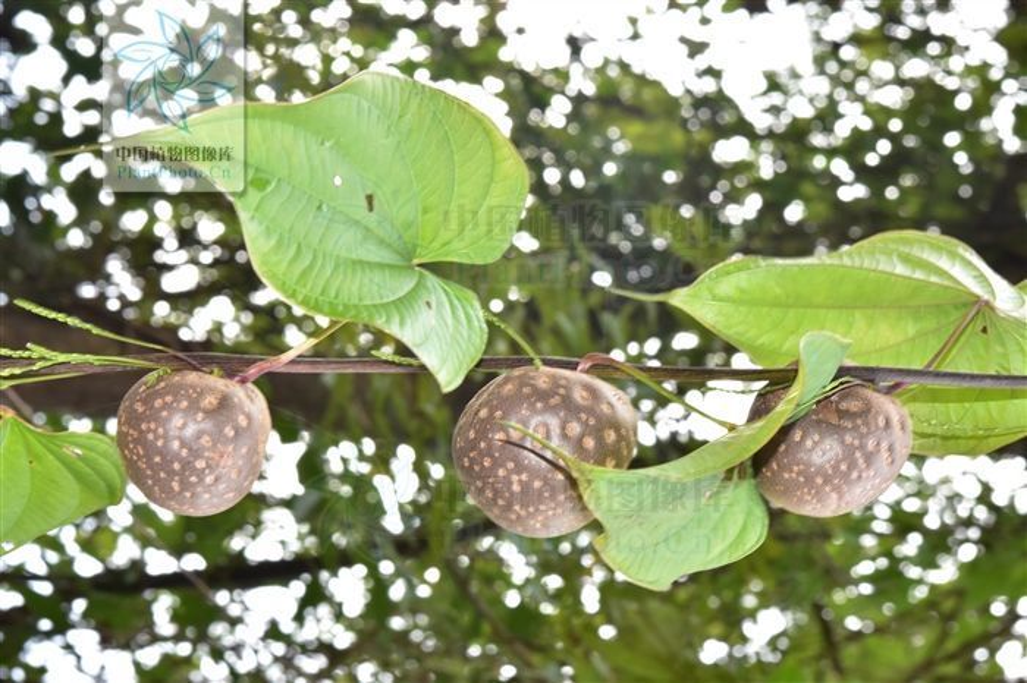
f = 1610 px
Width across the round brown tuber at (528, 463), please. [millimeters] 49 millimeters.
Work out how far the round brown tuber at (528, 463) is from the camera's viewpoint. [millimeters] 461 millimeters.
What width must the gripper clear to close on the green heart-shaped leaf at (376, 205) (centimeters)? 9.1 centimeters.
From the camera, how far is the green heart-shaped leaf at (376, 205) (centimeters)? 42.8 centimeters.
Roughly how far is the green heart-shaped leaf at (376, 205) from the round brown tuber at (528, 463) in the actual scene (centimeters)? 8.8 centimeters.
